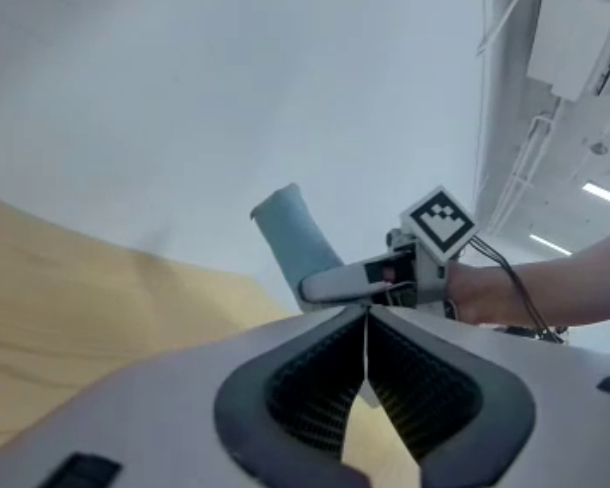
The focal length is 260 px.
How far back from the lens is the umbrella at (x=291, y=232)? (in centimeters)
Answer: Roughly 30.0 centimetres.
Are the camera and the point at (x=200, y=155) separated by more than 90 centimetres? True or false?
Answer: False.
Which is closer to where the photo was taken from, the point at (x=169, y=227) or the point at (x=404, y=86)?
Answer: The point at (x=169, y=227).
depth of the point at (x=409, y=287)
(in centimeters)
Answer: Roughly 24.5 centimetres.
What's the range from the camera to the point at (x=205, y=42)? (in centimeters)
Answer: Roughly 28.9 centimetres.
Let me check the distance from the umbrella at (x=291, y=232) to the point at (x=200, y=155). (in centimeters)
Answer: Roughly 22.0 centimetres.
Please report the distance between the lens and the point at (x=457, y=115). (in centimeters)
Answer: Roughly 108.3 centimetres.
